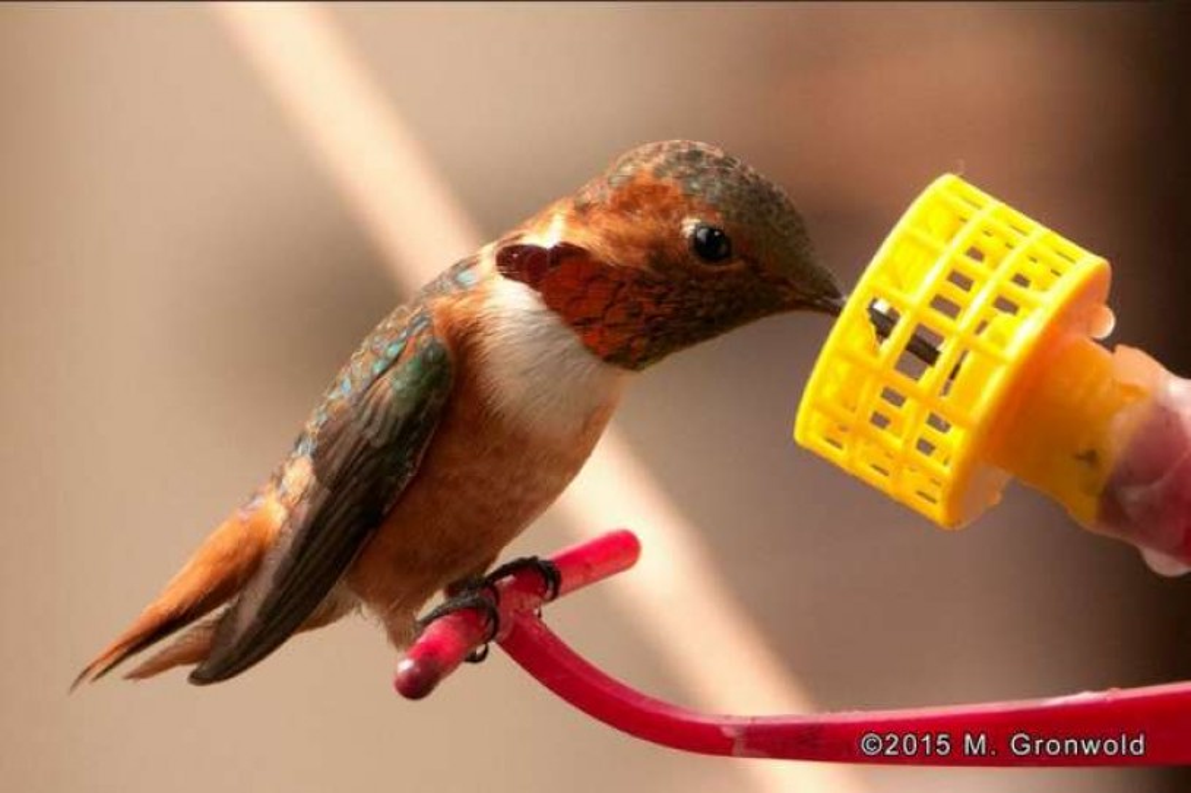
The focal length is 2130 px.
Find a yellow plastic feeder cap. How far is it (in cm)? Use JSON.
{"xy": [971, 362], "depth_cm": 15.8}
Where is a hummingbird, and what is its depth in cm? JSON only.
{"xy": [484, 403], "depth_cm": 19.3}
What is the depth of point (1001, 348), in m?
0.158
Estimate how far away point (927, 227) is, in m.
0.161
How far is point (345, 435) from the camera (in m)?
0.193
